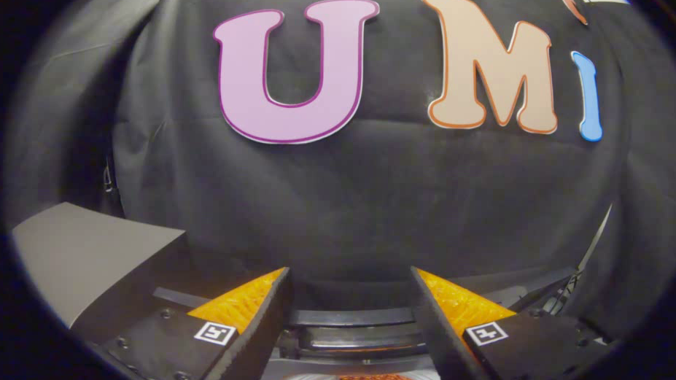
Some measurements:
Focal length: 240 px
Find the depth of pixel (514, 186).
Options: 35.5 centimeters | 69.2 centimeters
35.5 centimeters
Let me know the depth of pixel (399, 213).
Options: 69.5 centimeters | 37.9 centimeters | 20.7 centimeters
37.9 centimeters
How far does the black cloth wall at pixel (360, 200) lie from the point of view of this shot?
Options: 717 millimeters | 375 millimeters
375 millimeters
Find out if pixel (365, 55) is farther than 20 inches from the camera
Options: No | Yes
No
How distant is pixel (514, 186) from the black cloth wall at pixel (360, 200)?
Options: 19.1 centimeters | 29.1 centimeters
29.1 centimeters
